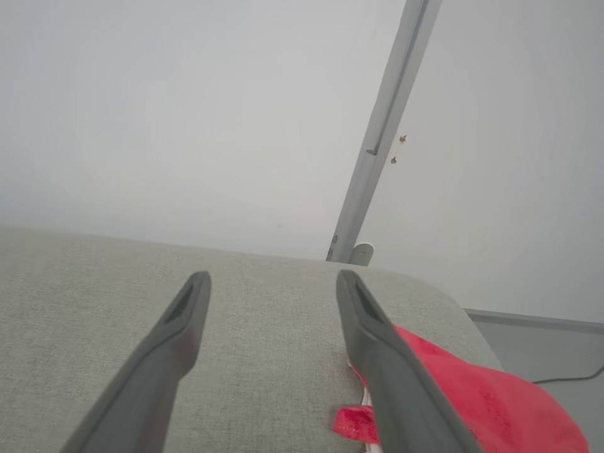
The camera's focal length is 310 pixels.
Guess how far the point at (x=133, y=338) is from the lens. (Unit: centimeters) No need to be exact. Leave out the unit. 26
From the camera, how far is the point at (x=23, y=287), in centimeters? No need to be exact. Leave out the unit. 28
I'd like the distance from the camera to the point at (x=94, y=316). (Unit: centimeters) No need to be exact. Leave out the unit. 27
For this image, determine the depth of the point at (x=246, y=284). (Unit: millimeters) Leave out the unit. 353
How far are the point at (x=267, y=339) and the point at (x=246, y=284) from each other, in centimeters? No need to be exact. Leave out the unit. 8
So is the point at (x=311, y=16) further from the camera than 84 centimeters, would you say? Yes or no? No.
